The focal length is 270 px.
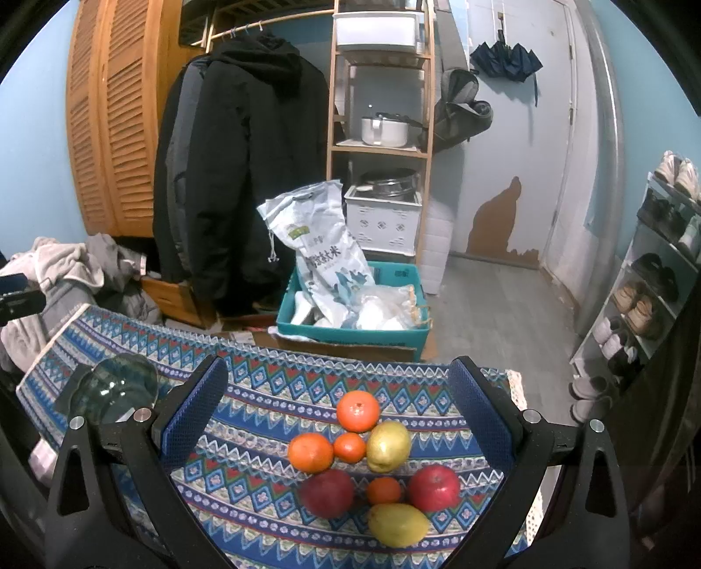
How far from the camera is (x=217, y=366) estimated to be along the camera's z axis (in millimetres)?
97

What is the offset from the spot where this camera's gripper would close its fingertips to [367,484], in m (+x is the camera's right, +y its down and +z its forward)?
(0.040, 0.252, 0.178)

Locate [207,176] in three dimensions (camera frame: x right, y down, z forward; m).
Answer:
(-0.320, -0.260, 0.564)

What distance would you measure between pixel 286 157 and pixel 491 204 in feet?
4.222

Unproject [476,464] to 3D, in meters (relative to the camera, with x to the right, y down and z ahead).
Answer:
(0.209, 0.277, 0.305)

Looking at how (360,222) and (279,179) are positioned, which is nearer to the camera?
(279,179)

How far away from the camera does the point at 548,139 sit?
1052 millimetres

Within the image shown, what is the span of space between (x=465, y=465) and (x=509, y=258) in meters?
1.596

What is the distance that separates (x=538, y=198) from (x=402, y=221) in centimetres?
121.3

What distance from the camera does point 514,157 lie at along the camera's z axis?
3.890 ft

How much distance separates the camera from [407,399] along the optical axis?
42.0cm

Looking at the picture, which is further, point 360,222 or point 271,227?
point 360,222

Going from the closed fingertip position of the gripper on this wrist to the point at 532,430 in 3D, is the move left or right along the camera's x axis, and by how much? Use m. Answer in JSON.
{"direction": "right", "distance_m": 0.057}

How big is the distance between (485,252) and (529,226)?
0.358m

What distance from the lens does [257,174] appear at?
615mm

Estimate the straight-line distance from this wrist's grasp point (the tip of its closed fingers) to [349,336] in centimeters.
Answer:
46.8

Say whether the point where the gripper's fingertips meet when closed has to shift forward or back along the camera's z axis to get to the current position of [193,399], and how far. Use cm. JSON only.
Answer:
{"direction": "back", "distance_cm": 5.3}

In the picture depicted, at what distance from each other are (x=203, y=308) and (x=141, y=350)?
0.533 m

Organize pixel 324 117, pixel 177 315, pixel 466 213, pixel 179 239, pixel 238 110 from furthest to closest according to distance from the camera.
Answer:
pixel 466 213
pixel 177 315
pixel 324 117
pixel 179 239
pixel 238 110

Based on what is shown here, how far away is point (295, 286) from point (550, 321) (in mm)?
1282

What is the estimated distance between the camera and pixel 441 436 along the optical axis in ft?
1.188

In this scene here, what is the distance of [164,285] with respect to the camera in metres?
0.951

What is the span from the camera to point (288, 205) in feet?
1.976

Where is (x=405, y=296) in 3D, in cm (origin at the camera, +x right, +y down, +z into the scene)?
(14.2, 2.7, 56.1)

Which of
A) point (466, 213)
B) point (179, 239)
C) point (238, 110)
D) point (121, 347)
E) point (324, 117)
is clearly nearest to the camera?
point (121, 347)

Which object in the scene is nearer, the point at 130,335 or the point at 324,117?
the point at 130,335

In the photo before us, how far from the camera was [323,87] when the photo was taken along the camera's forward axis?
2.548 feet
